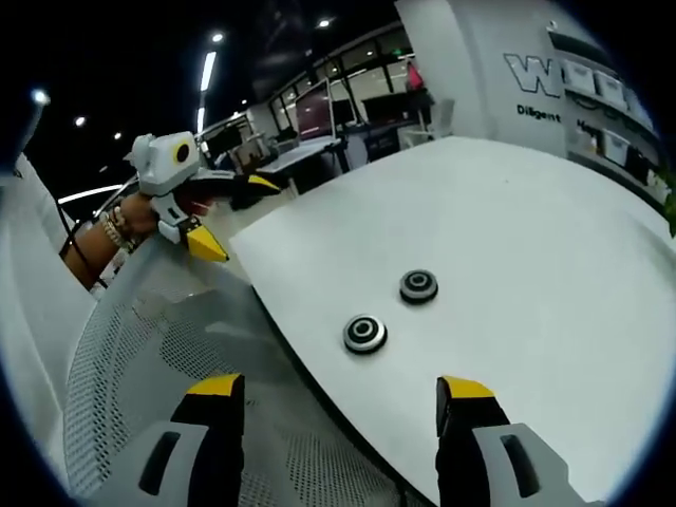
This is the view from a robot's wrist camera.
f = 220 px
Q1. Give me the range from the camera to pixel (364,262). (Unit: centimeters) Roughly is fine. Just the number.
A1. 32

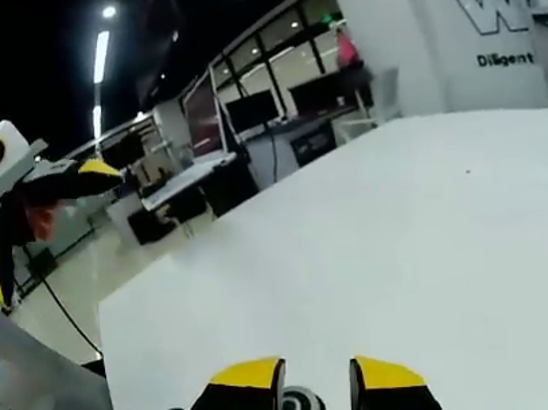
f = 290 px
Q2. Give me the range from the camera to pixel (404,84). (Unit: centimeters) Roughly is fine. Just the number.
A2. 192

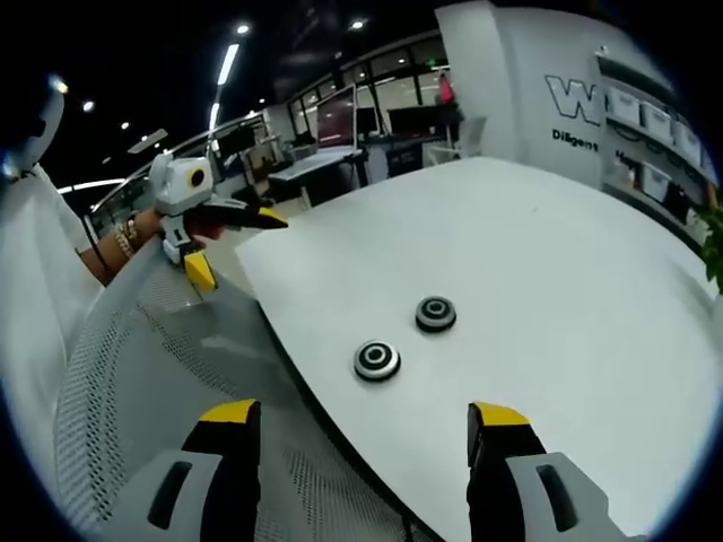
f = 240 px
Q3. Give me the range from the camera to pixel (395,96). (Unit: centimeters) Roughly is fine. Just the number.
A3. 290

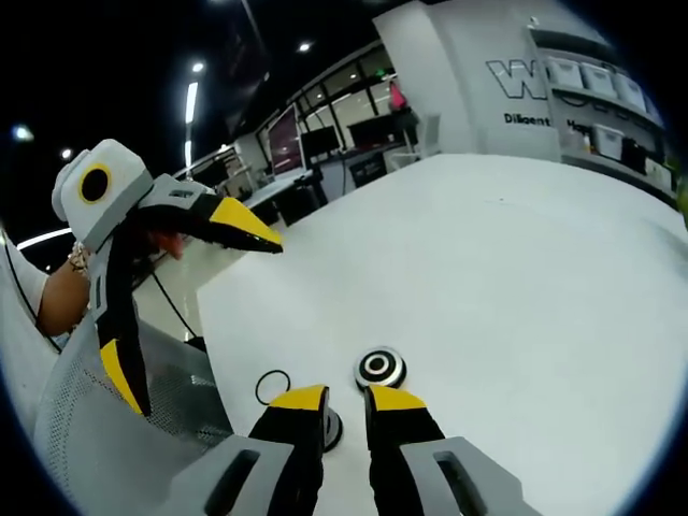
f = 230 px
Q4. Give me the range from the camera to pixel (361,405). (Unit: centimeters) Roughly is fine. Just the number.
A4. 17

